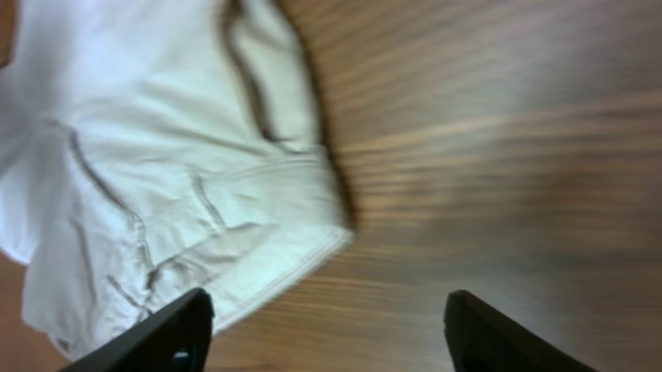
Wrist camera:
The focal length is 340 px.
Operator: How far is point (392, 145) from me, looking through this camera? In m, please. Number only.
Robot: 0.199
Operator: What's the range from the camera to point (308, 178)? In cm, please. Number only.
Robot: 21.4
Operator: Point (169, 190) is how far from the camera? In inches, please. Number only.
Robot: 11.7
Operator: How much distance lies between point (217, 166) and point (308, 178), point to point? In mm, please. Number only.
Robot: 84
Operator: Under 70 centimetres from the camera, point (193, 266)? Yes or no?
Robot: Yes.
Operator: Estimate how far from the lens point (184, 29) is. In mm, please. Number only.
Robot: 236
